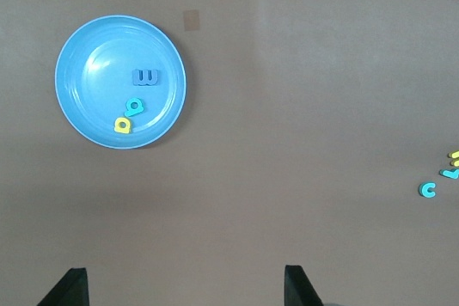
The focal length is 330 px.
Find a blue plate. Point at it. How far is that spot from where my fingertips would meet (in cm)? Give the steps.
Where the fingertips would meet: at (188, 273), depth ≈ 16.4 cm
Blue plate: at (119, 66), depth ≈ 51.3 cm
Ahead = object depth - fingertip depth = 51.3 - 16.4 = 34.9 cm
Right of the fingertips ≈ -12.8 cm
Down from the fingertips ≈ -18.7 cm
Total distance = √(ahead² + right² + down²) = √(34.9² + (-12.8)² + (-18.7)²) = 41.6 cm
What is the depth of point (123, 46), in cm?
50.7
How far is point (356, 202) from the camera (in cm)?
54.7
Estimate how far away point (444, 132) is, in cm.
52.3
